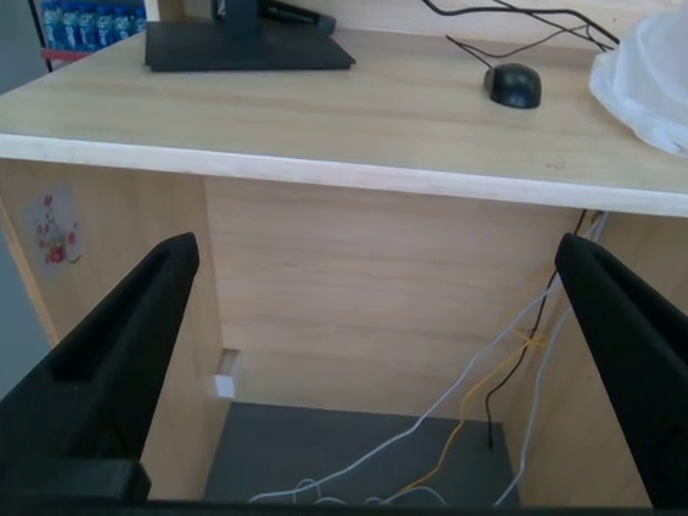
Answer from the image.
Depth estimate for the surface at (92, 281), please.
approximately 20.1 in
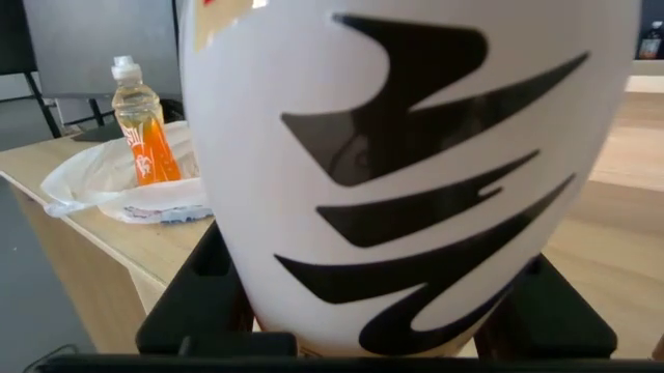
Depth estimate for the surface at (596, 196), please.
approximately 18.9 in
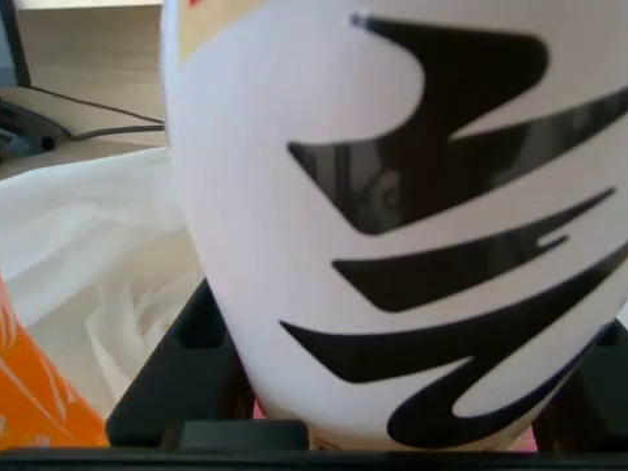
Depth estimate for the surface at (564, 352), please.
approximately 2.4 in
